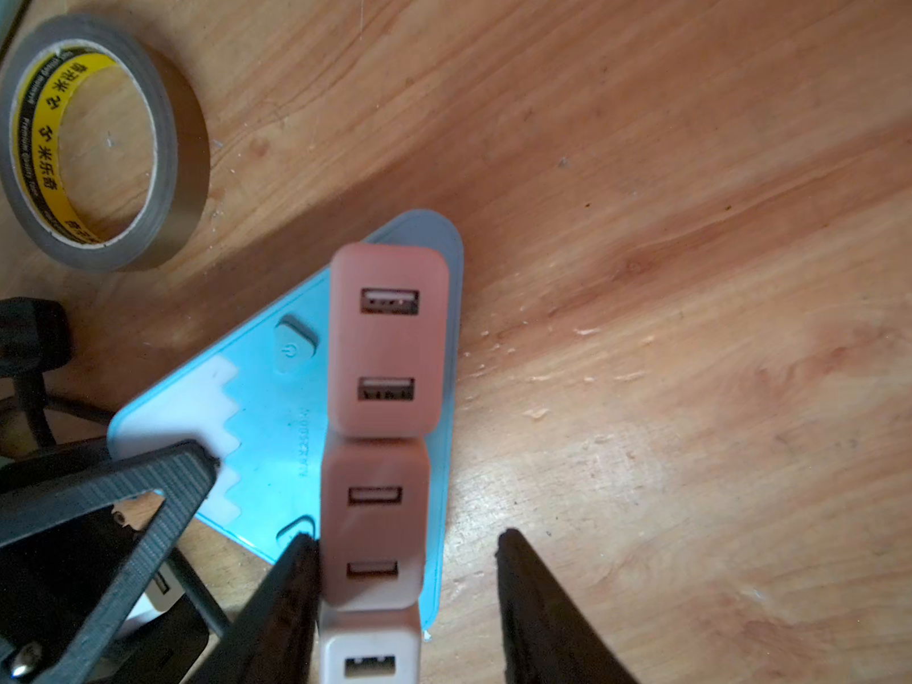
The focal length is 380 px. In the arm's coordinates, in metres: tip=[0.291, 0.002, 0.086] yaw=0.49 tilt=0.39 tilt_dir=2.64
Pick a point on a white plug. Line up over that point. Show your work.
White plug: at (370, 644)
Spot straight below the gripper: (410, 553)
Error right in the image ≈ -0.006 m
Error up in the image ≈ -0.013 m
Image right, in the arm's axes = (cos(yaw), sin(yaw)) = (cos(0.49), sin(0.49)) = (0.882, 0.471)
Image up, in the arm's axes = (-sin(yaw), cos(yaw)) = (-0.471, 0.882)
Move = error right · image right + error up · image up = -0.006 · (0.882, 0.471) + (-0.013) · (-0.471, 0.882) = (0.001, -0.014) m
Target = tip + move = (0.291, 0.002) + (0.001, -0.014) = (0.292, -0.012) m
Distance to move = √(0.001² + (-0.014)²) = 0.014 m
Lined up before moving (within 0.02 m)? 0.014 < 0.02, so yes
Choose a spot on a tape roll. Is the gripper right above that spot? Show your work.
Tape roll: at (102, 149)
Spot straight below the gripper: (410, 553)
Error right in the image ≈ -0.168 m
Error up in the image ≈ 0.120 m
Image right, in the arm's axes = (cos(yaw), sin(yaw)) = (cos(0.49), sin(0.49)) = (0.882, 0.471)
Image up, in the arm's axes = (-sin(yaw), cos(yaw)) = (-0.471, 0.882)
Move = error right · image right + error up · image up = -0.168 · (0.882, 0.471) + 0.120 · (-0.471, 0.882) = (-0.205, 0.027) m
Target = tip + move = (0.291, 0.002) + (-0.205, 0.027) = (0.086, 0.029) m
Distance to move = √((-0.205)² + 0.027²) = 0.207 m
Lined up (within 0.02 m)? 0.207 ≥ 0.02, so no
